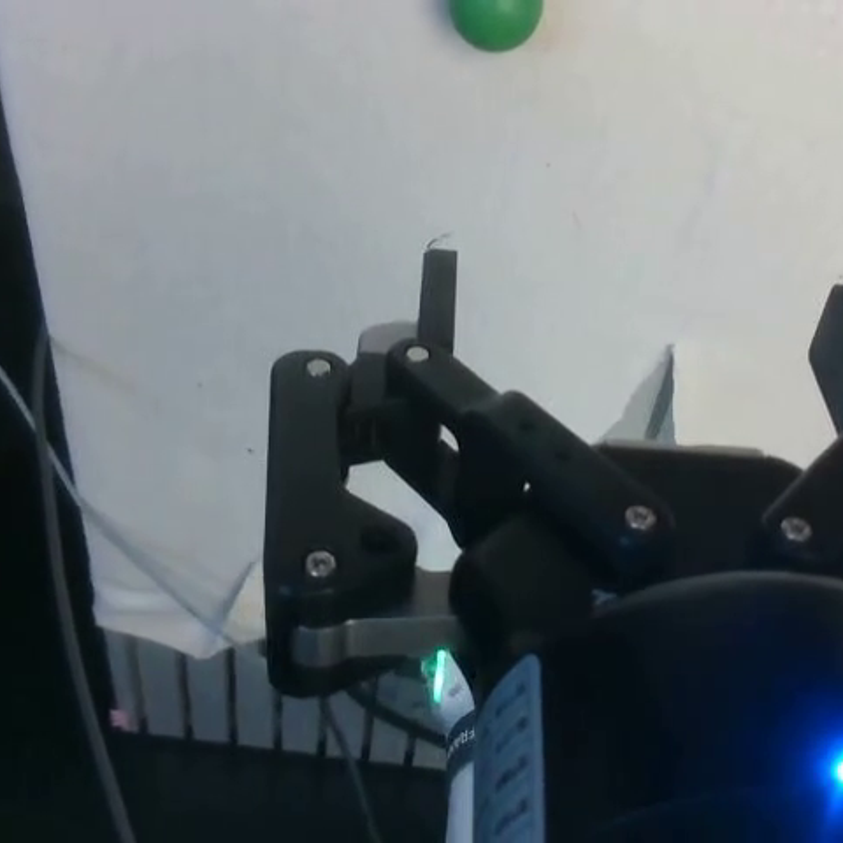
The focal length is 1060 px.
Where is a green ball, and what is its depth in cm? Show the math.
Position in the image: (494, 25)
Opposite edges: (455, 25), (536, 25)
Apparent span = 536 - 455 = 81 px
Real span ~ 3.6 cm
Distance = focal length * real span / apparent span = 1060 * 3.6 / 81 = 47.1 cm
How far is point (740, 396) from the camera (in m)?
0.650
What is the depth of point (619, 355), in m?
0.635
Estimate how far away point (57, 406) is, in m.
0.694
